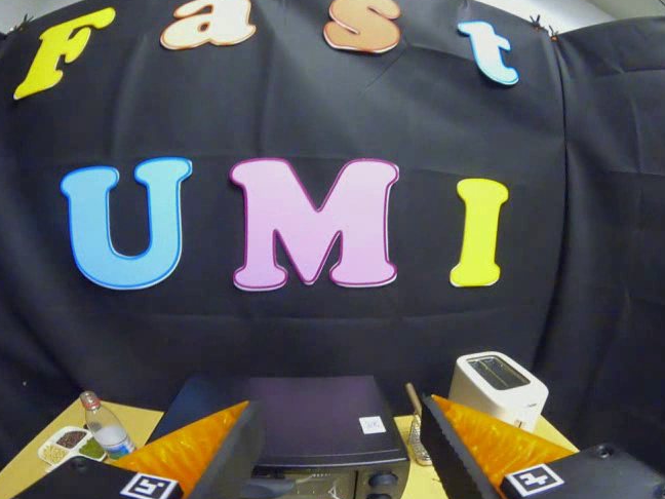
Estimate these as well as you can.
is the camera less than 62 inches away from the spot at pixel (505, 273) Yes.
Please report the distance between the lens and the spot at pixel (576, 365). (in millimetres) ~867 millimetres.
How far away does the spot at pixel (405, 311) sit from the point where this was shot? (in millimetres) ~804 millimetres.
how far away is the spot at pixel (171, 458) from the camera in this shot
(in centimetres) ~8.2 centimetres.
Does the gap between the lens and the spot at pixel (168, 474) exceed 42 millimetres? Yes.
